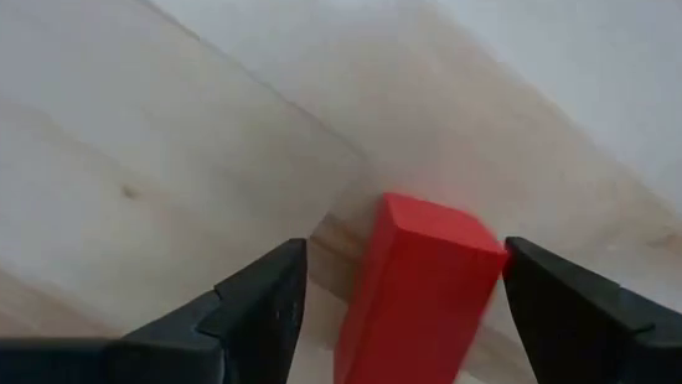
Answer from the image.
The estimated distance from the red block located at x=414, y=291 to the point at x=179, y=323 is 2.1 inches.
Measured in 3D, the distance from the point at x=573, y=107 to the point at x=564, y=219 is 1.4 inches.
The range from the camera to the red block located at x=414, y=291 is 3.9 inches.
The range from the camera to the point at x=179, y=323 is 2.6 inches.
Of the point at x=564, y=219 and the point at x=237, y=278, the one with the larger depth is the point at x=564, y=219.
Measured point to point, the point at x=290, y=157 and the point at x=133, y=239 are 2.2 inches apart.
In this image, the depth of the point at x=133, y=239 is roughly 5.0 inches.
